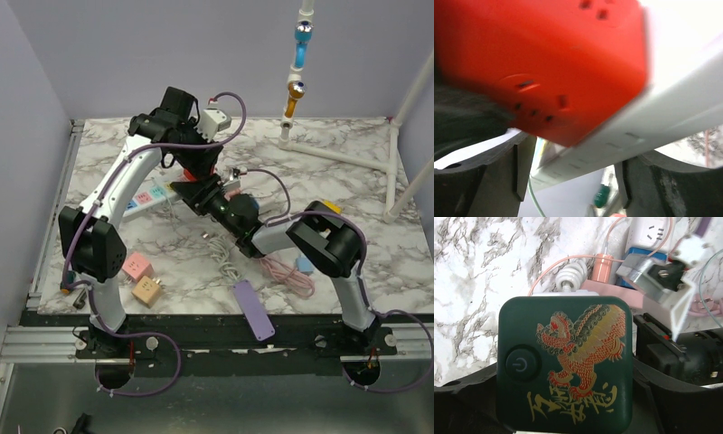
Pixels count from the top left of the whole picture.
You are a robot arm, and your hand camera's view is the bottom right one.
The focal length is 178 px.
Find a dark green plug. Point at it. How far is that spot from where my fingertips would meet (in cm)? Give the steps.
Where the fingertips would meet: at (571, 350), depth ~ 14.9 cm
Dark green plug: at (565, 366), depth ~ 6.9 cm
Ahead = object depth - fingertip depth = 6.9 - 14.9 = -8.0 cm
Right of the fingertips ~ 0.1 cm
Down from the fingertips ~ -0.4 cm
Distance = sqrt(ahead**2 + right**2 + down**2) = sqrt((-8.0)**2 + 0.1**2 + (-0.4)**2) = 8.0 cm
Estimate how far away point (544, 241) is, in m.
0.32
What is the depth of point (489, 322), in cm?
35.0
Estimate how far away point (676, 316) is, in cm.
14.5
